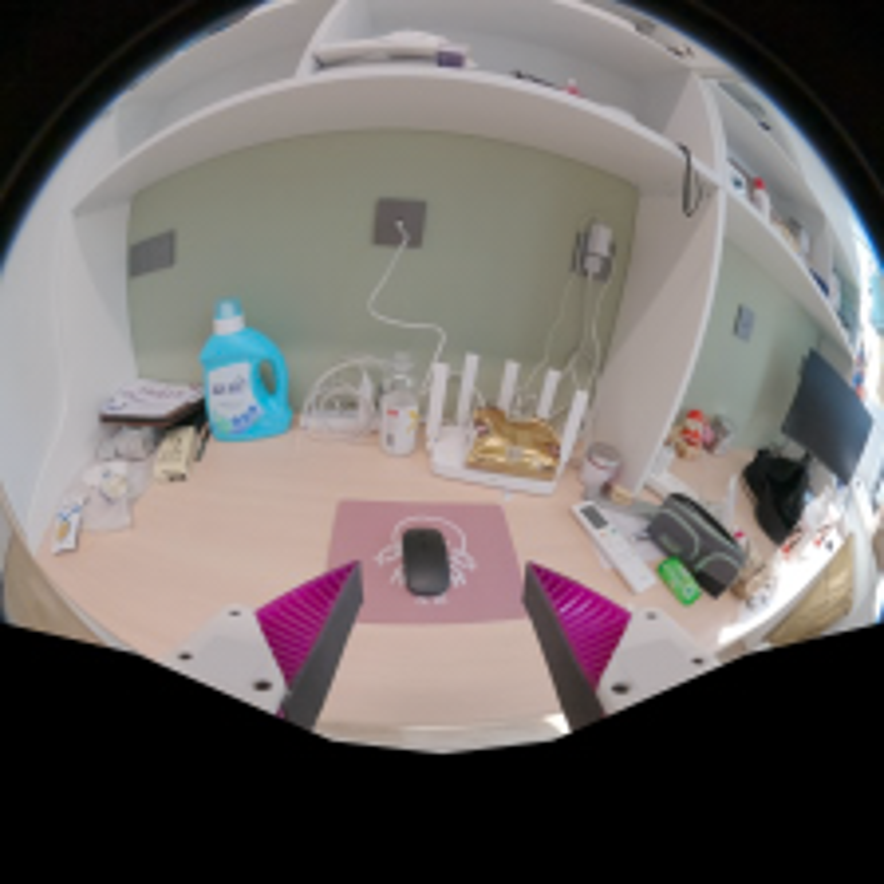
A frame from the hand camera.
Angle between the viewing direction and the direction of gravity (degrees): 56°
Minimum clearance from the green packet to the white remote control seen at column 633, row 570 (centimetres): 2cm
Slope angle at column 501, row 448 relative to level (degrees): 50°
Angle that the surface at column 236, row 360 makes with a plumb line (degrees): 5°
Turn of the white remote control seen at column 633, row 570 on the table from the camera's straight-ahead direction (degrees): 26°
